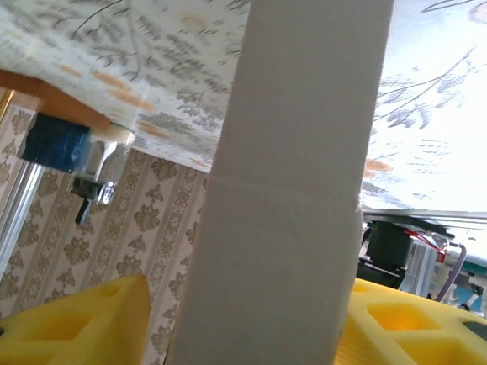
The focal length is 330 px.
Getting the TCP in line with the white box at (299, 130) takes 0.012 meters right and 0.052 meters up.
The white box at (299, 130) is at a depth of 0.060 meters.
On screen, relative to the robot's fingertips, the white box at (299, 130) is higher.
